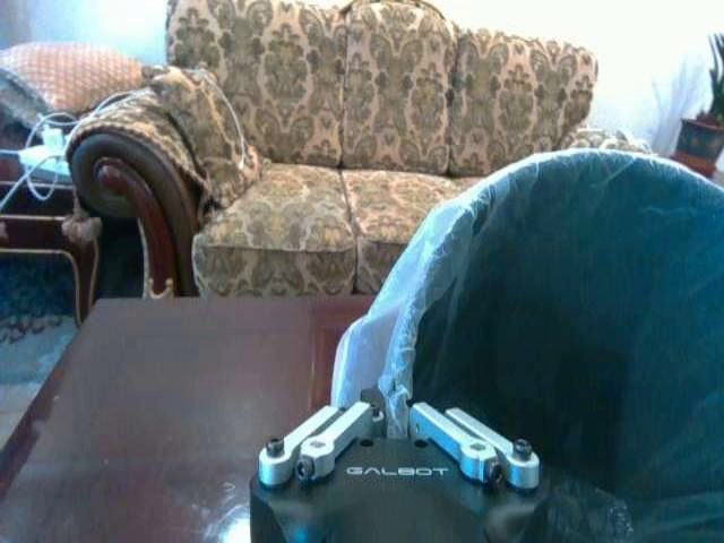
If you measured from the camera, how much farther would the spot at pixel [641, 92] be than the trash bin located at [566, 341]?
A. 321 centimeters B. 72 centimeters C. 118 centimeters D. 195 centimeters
D
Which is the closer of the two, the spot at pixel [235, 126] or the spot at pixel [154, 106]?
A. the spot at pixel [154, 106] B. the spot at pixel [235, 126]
A
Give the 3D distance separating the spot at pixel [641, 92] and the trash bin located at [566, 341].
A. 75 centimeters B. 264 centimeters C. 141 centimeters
B
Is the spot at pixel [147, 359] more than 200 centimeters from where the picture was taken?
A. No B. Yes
A
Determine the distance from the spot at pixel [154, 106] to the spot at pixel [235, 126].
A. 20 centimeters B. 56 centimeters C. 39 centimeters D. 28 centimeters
D
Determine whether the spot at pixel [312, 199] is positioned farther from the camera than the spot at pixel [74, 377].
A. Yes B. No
A
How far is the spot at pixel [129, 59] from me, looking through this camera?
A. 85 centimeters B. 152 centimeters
B
